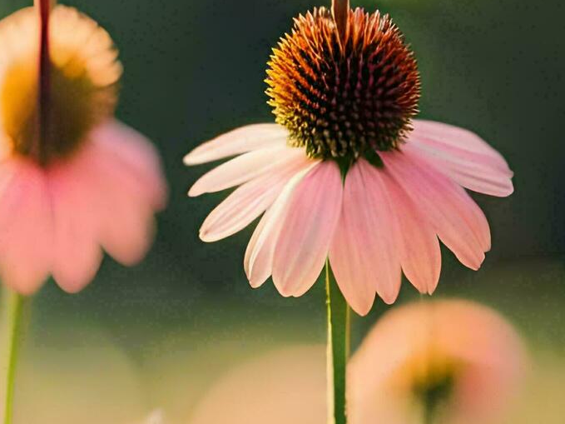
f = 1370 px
<question>How wide is the pink coneflower @ (x=349, y=167), for grasping purposes?</question>
<answer>about 6.0 cm</answer>
<question>What is the distance between the drooping petal @ (x=364, y=241) and the spiky orange flower center @ (x=344, y=84), measured point to point?</question>
<answer>about 4.1 cm</answer>
<question>How wide is the spiky orange flower center @ (x=344, y=84), so I know how far to open the claw?</question>
<answer>about 3.5 cm</answer>
<question>Looking at this photo, what's the depth of the pink coneflower @ (x=349, y=167)?</question>
<answer>about 29.6 cm</answer>
